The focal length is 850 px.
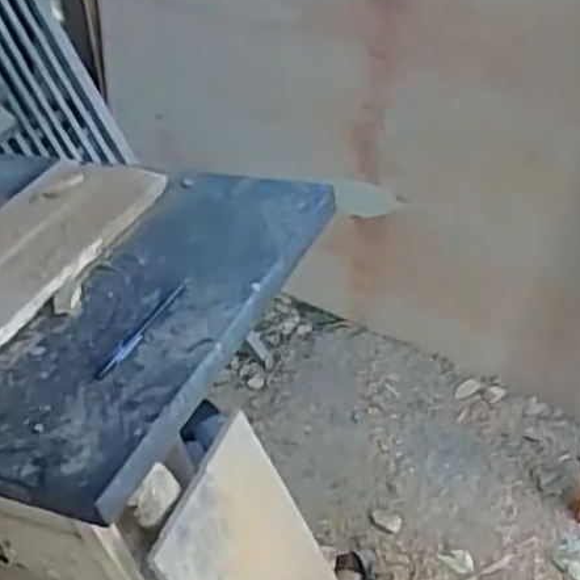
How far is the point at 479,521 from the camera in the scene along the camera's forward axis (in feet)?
5.419

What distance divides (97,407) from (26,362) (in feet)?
0.417

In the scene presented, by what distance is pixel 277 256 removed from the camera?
0.939 meters

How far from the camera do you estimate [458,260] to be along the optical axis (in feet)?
6.787

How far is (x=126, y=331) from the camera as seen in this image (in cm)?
89.2

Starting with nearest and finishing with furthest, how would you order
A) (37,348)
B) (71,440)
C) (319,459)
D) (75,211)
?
(71,440), (37,348), (75,211), (319,459)

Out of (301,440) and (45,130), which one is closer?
(301,440)

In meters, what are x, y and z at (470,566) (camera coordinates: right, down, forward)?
(0.345, 0.528, 1.558)

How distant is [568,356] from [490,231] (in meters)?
0.344

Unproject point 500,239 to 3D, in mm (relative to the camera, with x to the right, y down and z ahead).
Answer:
(494, -115, 1993)

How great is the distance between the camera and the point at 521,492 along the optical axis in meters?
1.704

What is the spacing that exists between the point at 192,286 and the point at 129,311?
71 millimetres

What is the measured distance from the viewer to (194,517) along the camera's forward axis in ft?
3.628

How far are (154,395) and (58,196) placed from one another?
44.1 cm

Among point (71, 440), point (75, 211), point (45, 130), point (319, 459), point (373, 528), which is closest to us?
point (71, 440)

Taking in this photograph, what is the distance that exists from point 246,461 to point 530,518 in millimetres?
708

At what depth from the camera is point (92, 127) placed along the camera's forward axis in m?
2.631

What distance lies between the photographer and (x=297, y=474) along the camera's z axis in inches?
74.03

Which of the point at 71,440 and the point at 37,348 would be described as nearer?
the point at 71,440

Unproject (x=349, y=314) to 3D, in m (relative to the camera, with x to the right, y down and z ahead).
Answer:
(0.163, 0.069, 2.299)

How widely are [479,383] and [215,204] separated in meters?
1.086

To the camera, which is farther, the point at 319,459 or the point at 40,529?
the point at 319,459

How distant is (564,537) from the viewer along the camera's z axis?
5.129ft
